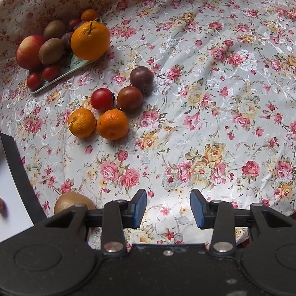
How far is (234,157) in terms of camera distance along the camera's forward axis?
0.745ft

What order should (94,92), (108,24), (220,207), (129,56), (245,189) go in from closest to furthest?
(220,207)
(245,189)
(94,92)
(129,56)
(108,24)

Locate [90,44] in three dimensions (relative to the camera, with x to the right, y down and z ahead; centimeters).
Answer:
(-9.0, -15.3, 24.0)

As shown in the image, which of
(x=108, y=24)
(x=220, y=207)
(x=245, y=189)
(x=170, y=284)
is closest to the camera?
(x=170, y=284)

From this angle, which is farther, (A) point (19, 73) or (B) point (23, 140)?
(A) point (19, 73)

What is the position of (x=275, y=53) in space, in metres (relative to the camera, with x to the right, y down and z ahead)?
(0.216, -0.166, 0.237)

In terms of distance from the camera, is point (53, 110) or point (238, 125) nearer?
point (238, 125)

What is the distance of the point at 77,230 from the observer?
6.8 cm

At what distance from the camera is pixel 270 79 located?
0.23 meters

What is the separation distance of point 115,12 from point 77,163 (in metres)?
0.30

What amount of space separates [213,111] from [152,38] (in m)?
0.17

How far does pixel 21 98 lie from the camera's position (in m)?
0.32

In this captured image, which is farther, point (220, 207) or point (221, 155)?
point (221, 155)

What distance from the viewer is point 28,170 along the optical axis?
0.28 m

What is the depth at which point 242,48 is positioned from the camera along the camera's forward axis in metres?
0.25

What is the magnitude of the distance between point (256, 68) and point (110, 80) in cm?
23.4

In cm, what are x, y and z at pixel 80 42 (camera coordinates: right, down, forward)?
(-10.5, -15.5, 23.4)

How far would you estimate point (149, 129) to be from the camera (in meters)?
0.25

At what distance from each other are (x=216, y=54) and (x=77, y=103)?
235mm

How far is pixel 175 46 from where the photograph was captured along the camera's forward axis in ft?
0.90

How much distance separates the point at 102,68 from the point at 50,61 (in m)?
0.10

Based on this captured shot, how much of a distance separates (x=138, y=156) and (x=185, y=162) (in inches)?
2.50

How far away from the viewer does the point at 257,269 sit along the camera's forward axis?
39mm
